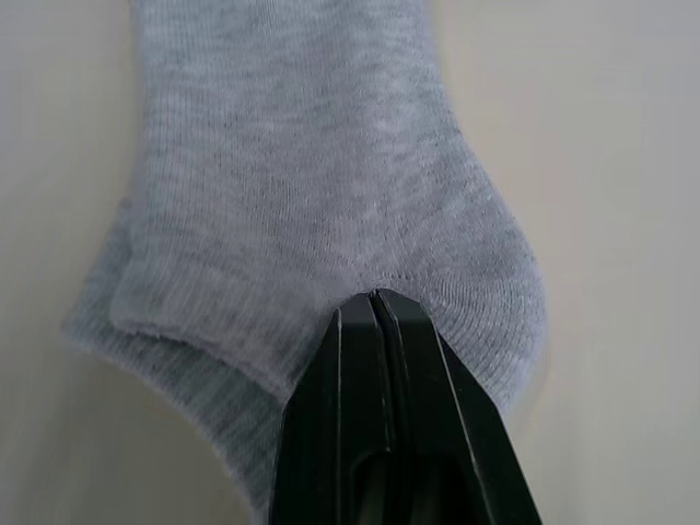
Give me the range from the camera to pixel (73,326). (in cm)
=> about 8cm
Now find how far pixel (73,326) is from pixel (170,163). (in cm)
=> about 4cm
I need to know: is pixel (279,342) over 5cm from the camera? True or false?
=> true
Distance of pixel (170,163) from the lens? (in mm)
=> about 91mm
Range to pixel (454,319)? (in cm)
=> about 10cm
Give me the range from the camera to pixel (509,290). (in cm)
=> about 10cm
